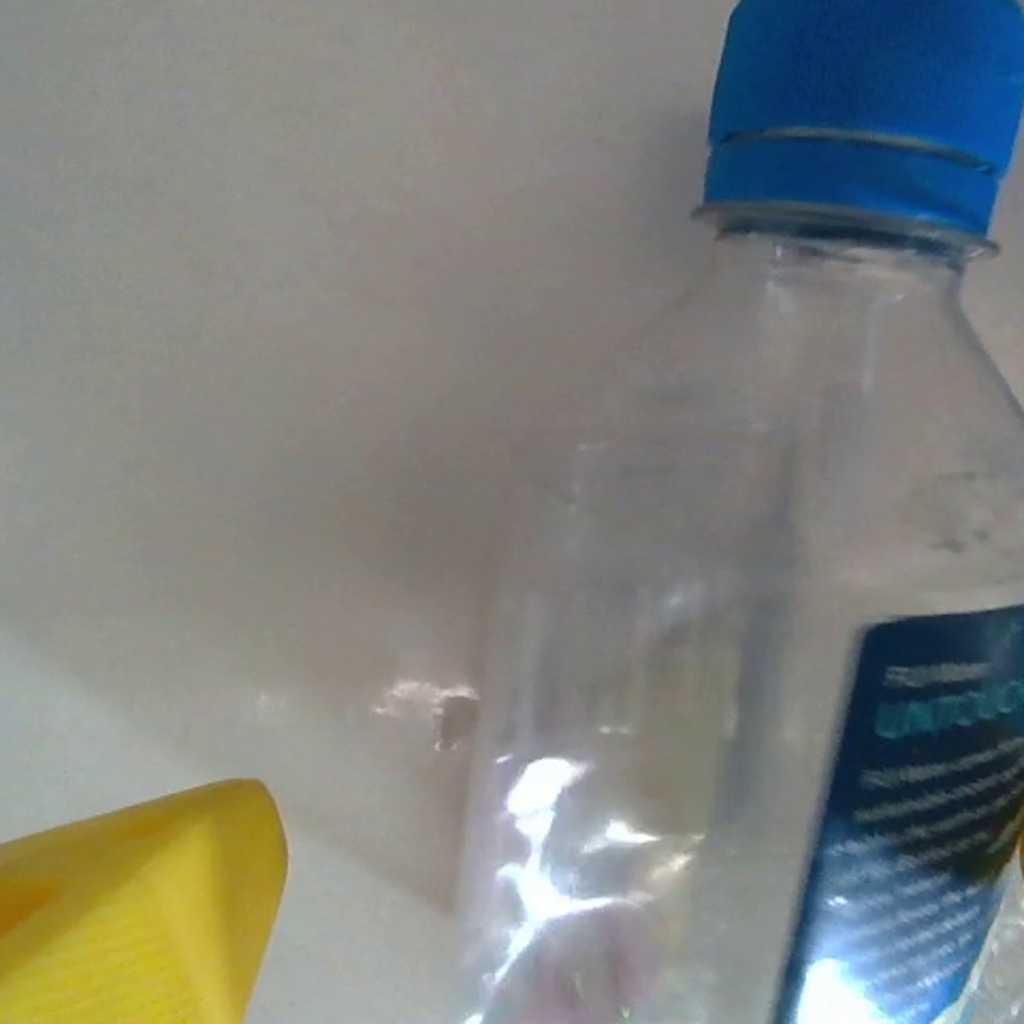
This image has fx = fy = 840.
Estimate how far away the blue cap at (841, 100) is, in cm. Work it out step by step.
Physical size ≈ 2.9 cm
Opposite edges: (716, 87), (1019, 120)
Size in pixels = √((1019 - 716)² + (120 - 87)²) = 305 px
Distance = focal length × physical size / size in pixels = 840 × 2.9 / 305 = 8.0 cm
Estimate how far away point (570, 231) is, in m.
0.113
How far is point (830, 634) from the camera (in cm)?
7.1
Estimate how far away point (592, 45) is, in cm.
10.8
